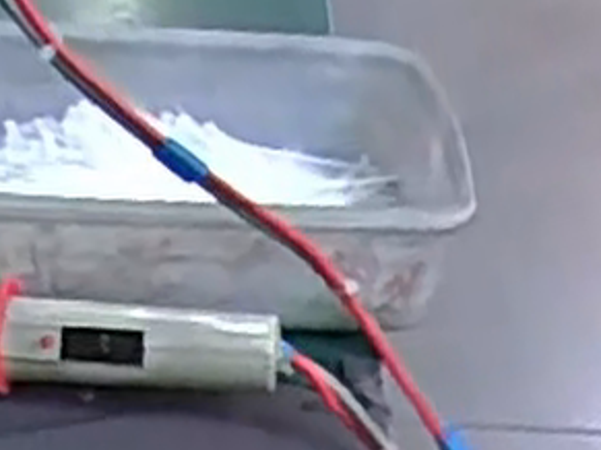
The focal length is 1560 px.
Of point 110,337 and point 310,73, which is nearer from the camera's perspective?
point 110,337

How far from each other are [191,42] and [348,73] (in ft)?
0.257

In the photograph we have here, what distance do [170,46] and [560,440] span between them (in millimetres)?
1134

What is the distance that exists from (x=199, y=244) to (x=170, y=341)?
0.057m

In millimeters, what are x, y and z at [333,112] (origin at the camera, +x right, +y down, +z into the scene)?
(16, -56, 775)

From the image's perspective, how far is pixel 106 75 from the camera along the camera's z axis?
0.742 metres

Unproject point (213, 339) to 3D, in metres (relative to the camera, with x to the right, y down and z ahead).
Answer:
(-0.033, 0.043, 0.589)

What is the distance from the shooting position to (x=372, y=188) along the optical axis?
2.428 ft

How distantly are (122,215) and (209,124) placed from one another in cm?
15.3

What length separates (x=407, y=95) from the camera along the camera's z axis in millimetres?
763

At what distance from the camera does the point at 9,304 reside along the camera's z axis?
58.9cm

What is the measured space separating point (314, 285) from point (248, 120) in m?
0.149

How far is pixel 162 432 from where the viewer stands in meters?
0.597

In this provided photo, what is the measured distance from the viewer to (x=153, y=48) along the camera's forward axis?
746 mm

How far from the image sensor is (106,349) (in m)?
0.587

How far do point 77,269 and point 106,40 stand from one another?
14.2 cm

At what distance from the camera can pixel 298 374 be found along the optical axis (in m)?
0.600

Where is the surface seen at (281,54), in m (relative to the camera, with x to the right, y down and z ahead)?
(-0.009, -0.083, 0.760)

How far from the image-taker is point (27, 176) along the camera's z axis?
2.352 ft
